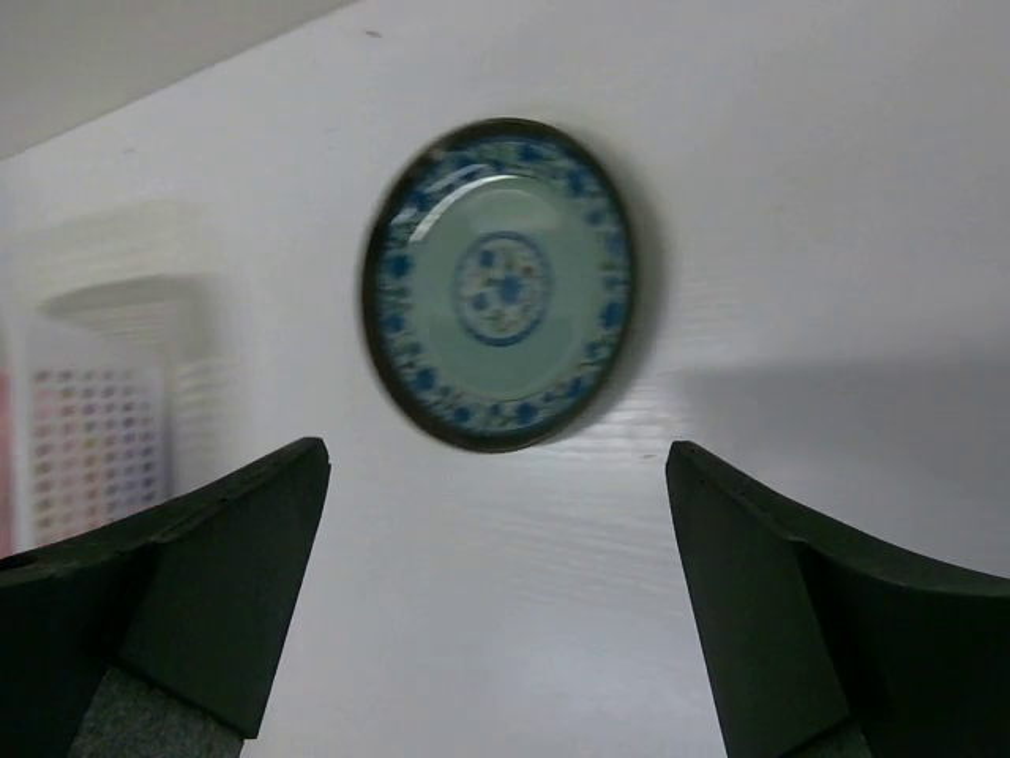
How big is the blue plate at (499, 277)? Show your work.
True size ≈ 15.1 cm
Edge pixels: (458, 446), (538, 124)
Size in the image = √((538 − 458)² + (446 − 124)²) = 332 px
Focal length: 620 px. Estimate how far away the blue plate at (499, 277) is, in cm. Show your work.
Distance from the camera = focal length × true size ÷ size in the image = 620 × 15.1 ÷ 332 = 28.2 cm
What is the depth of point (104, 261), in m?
0.479
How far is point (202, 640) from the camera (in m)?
0.092
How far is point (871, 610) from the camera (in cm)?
6.3
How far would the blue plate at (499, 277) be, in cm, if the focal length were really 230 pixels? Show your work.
Distance from the camera = focal length × true size ÷ size in the image = 230 × 15.1 ÷ 332 = 10.5 cm
